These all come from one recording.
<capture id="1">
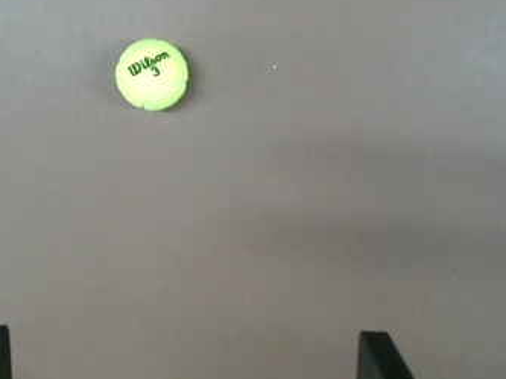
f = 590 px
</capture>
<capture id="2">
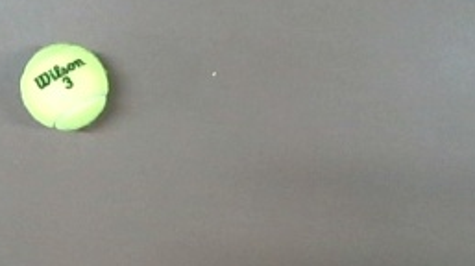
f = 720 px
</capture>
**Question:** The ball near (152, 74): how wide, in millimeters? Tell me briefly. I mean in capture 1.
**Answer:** The span of the ball near (152, 74) from edge to edge is 70 millimeters.

